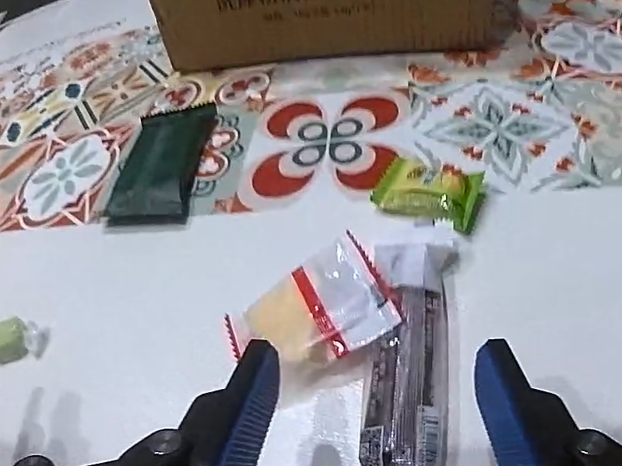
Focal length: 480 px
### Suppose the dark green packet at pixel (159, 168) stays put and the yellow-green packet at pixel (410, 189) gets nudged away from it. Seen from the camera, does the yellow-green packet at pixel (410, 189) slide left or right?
right

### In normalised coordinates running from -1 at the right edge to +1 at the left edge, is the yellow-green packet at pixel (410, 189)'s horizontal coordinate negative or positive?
negative

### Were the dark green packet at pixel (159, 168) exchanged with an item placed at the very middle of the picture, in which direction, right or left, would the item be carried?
left

